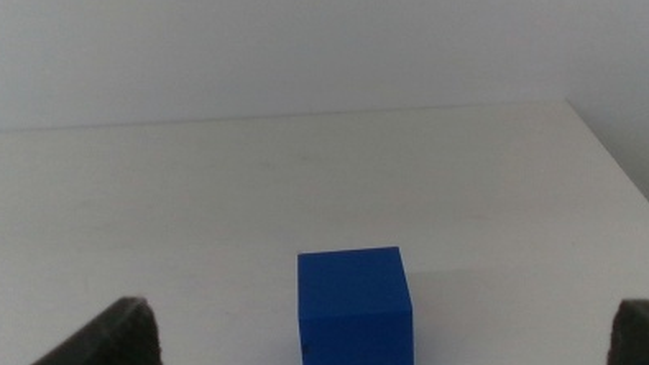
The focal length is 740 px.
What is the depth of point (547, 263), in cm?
42.9
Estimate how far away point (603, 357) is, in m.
0.352
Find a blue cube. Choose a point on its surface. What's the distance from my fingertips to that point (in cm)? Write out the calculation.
Where the fingertips would meet: at (381, 354), depth ≈ 11.9 cm
Blue cube: at (355, 304), depth ≈ 31.9 cm
Forward = object depth - fingertip depth = 31.9 - 11.9 = 20.0 cm
Right of the fingertips ≈ 0.1 cm
Down from the fingertips ≈ 3.3 cm
Total distance = √(forward² + right² + down²) = √(20.0² + 0.1² + 3.3²) = 20.3 cm
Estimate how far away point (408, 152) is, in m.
0.582
